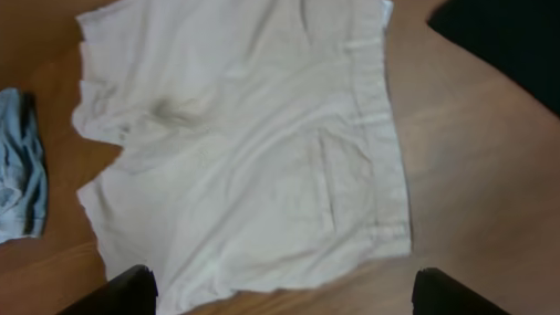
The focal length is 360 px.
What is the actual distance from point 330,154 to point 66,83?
0.54m

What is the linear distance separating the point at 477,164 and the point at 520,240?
95 mm

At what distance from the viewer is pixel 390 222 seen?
17.48 inches

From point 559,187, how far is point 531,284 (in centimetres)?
11.1

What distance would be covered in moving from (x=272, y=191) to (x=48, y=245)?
0.47 m

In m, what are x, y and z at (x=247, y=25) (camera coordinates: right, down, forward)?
(-0.049, -0.201, 0.545)

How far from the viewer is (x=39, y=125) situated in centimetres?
70.9

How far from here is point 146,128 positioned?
1.958 ft

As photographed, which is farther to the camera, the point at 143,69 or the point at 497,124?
the point at 143,69

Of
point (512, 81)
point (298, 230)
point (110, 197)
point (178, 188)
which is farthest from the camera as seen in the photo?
point (110, 197)

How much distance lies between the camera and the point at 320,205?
0.48 metres

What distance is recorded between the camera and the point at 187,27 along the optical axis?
1.919ft

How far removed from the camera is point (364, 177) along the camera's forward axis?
18.28 inches

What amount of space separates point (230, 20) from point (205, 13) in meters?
0.05

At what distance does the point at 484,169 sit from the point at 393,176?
102 mm

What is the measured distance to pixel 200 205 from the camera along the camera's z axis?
0.56 m

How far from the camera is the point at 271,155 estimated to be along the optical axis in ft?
1.69

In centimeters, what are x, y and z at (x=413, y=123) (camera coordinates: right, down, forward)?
(16.7, -4.3, 44.7)

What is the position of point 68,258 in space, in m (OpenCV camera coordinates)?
(-0.386, 0.184, 0.655)

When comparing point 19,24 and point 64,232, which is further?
point 64,232

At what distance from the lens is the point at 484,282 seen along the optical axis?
16.02 inches

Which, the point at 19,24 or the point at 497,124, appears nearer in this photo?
the point at 497,124

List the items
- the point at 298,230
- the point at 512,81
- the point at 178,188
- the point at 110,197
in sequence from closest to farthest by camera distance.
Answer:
1. the point at 512,81
2. the point at 298,230
3. the point at 178,188
4. the point at 110,197
